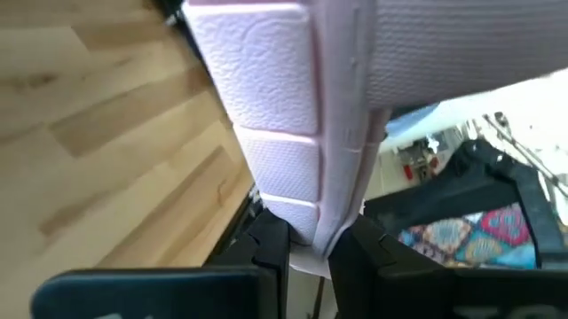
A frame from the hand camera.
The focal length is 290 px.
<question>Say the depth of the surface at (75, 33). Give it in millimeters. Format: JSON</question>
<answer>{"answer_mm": 327}</answer>
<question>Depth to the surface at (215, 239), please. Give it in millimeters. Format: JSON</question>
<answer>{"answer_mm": 396}</answer>
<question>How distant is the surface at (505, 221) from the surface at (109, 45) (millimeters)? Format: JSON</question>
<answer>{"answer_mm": 2947}</answer>
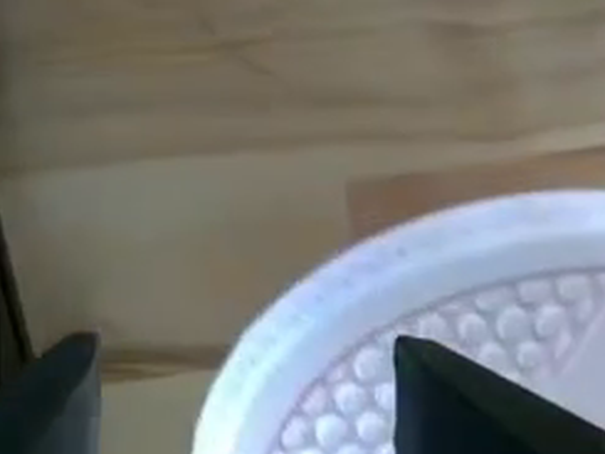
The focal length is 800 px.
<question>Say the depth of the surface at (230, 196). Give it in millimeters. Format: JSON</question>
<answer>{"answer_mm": 177}</answer>
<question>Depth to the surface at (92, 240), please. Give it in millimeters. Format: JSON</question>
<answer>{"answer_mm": 175}</answer>
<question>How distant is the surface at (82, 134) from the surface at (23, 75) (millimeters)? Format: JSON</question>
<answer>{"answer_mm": 18}</answer>
